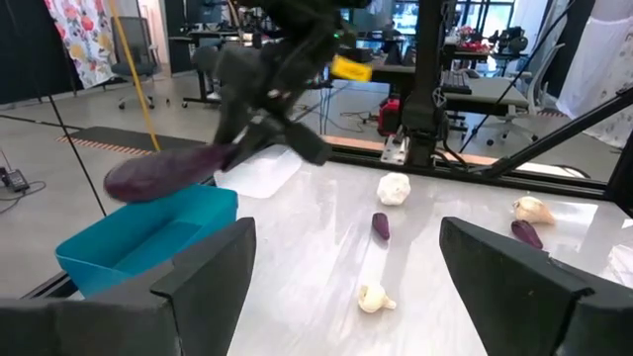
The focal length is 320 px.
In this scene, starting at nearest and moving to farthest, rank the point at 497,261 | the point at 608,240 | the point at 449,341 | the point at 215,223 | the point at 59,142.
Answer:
the point at 497,261
the point at 449,341
the point at 215,223
the point at 608,240
the point at 59,142

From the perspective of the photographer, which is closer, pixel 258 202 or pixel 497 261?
pixel 497 261

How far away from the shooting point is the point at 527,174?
654 millimetres

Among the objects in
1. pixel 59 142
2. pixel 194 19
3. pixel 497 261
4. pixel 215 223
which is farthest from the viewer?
pixel 194 19

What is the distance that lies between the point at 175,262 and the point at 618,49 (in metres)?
4.942

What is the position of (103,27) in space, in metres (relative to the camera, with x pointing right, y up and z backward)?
(-3.356, 2.396, -4.932)

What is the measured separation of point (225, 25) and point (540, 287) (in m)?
4.574

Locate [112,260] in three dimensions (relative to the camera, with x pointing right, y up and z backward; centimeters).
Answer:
(-25.8, -9.9, -39.7)

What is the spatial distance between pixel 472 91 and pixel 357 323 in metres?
1.075

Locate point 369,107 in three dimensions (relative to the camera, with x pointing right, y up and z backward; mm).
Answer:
(650, 956, -4150)

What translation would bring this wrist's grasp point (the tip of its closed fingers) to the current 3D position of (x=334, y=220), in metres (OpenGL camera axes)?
(0.015, -0.043, -0.406)

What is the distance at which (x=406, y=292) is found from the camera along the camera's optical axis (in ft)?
1.246

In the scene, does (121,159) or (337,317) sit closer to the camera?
(337,317)

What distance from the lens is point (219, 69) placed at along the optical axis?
0.288 meters

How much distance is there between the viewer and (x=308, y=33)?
1.046 ft

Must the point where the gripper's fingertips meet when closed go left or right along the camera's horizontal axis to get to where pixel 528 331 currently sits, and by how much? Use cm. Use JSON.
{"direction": "right", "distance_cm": 3.5}

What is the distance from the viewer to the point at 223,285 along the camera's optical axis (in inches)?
3.13

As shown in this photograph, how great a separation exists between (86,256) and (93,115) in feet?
14.610

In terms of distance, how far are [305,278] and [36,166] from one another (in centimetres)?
322.9

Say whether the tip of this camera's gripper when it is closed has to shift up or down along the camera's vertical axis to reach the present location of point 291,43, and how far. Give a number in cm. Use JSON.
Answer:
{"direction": "up", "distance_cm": 15.7}

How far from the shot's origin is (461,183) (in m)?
0.643

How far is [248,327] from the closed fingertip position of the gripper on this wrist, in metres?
0.270

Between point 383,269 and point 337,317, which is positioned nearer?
point 337,317

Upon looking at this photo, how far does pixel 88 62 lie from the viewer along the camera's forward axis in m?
4.836

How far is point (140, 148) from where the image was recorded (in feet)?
9.889

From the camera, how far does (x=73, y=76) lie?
4695 millimetres

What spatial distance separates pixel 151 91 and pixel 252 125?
538.0 centimetres
